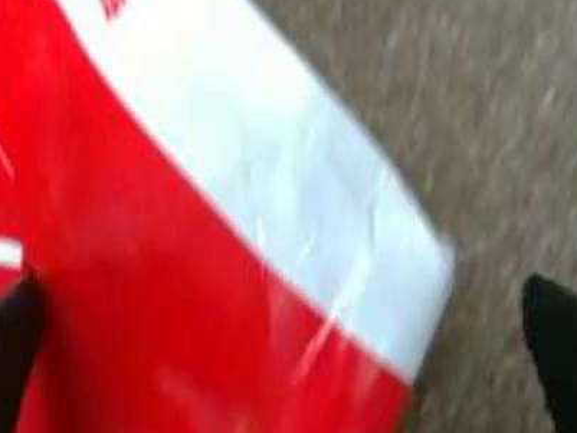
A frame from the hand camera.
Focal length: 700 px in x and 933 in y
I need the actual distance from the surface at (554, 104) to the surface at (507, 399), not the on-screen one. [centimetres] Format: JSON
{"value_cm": 4.7}
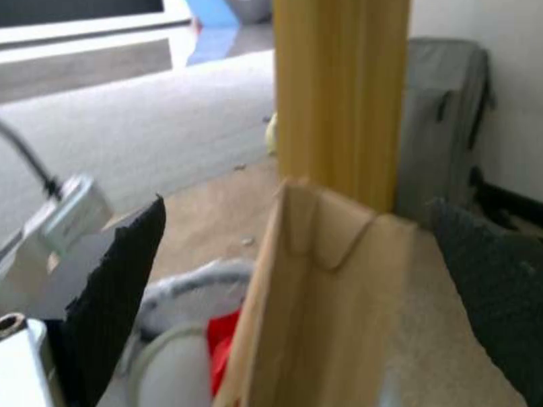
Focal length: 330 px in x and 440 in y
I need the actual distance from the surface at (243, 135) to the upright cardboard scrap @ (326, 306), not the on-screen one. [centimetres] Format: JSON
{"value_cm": 145.0}
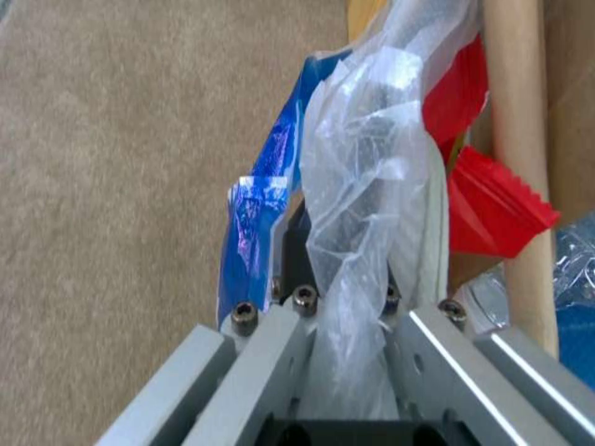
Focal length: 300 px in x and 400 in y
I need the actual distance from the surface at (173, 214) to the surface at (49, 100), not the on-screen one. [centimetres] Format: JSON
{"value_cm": 21.4}
